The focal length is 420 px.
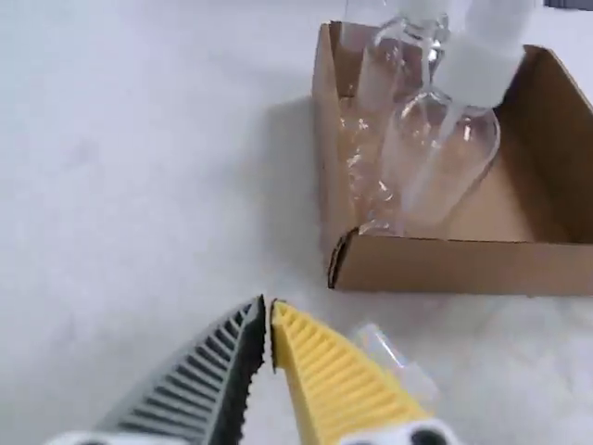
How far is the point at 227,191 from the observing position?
242 mm

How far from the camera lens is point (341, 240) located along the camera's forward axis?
0.175 metres

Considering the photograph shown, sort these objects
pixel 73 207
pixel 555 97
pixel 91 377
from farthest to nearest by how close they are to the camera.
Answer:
pixel 555 97, pixel 73 207, pixel 91 377

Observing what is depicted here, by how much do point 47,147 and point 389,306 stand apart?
0.704 feet

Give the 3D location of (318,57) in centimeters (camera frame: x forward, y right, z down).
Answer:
(26.8, 1.3, -10.6)

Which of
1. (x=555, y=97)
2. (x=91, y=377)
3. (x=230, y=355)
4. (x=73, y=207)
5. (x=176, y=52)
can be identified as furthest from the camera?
(x=176, y=52)

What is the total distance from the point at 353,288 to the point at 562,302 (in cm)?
11.3

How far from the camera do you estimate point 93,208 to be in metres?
0.225

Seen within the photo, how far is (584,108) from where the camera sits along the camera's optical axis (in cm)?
24.0

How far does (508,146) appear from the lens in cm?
28.6

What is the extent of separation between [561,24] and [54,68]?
1.495 ft

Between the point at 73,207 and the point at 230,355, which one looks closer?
the point at 230,355

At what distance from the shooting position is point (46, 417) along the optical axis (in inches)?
6.48

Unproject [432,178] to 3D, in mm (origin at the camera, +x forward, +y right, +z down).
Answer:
(155, 50, -17)

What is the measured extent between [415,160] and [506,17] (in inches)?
2.05

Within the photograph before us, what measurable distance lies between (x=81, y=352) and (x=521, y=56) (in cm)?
19.8

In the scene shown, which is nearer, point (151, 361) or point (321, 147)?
point (151, 361)

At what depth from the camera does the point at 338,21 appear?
248 mm

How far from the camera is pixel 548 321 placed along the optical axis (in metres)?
0.214

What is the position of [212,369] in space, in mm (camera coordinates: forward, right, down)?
(92, -19, 32)

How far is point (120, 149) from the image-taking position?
252mm

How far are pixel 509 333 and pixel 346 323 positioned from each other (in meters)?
0.082
